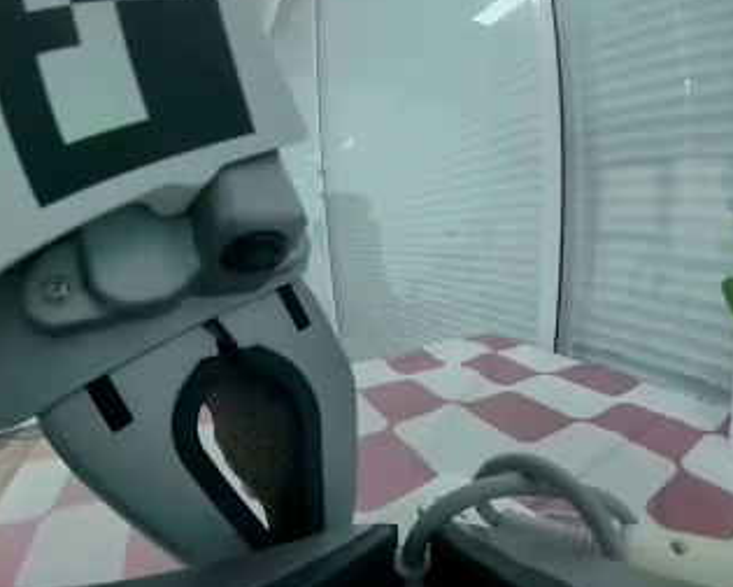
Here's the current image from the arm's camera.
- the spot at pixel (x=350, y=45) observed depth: 40.6 inches
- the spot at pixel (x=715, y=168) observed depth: 10.1 inches
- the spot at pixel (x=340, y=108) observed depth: 45.9 inches
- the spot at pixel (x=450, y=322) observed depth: 28.9 inches
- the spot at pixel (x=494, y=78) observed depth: 20.5 inches
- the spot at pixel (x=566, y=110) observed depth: 16.1 inches
